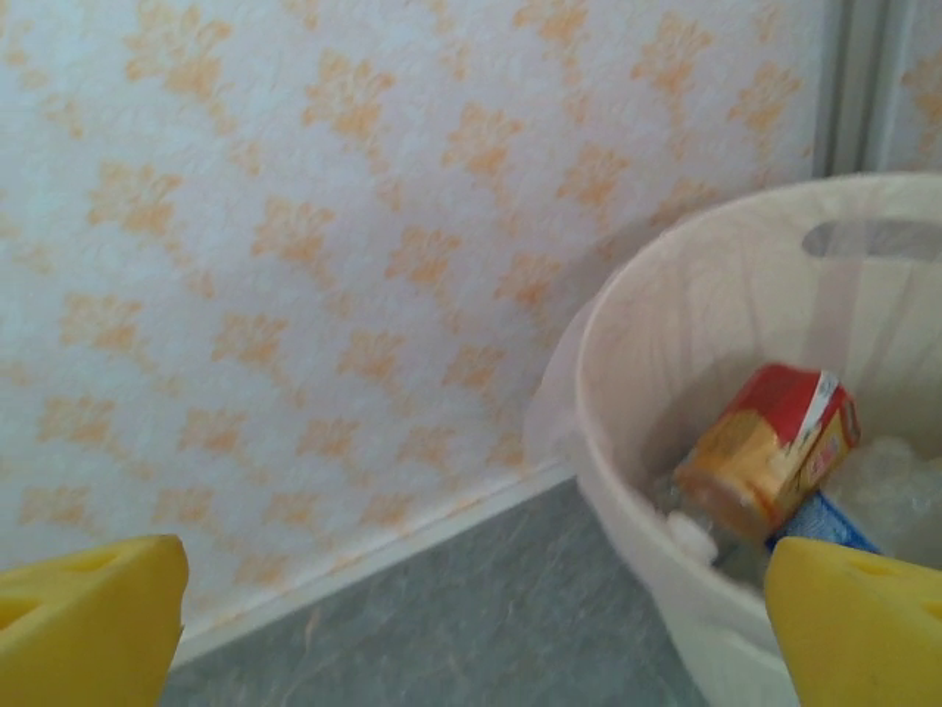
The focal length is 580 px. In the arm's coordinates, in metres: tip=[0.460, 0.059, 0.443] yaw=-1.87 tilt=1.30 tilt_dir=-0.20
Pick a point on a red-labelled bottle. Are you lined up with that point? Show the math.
Red-labelled bottle: pixel (767, 449)
Going straight down, the gripper lands: below the image
Error right in the image ≈ 0.091 m
Error up in the image ≈ 0.139 m
Image right, in the arm's axes = (cos(yaw), sin(yaw)) = (cos(-1.87), sin(-1.87)) = (-0.295, -0.956)
Image up, in the arm's axes = (-sin(yaw), cos(yaw)) = (0.956, -0.295)
Move = error right · image right + error up · image up = 0.091 · (-0.295, -0.956) + 0.139 · (0.956, -0.295) = (0.106, -0.128) m
New position = tip + move = (0.460, 0.059) + (0.106, -0.128) = (0.566, -0.069) m
Length of the move = √(0.106² + (-0.128)²) = 0.166 m
Lined up (within 0.02 m)? 0.166 ≥ 0.02, so no
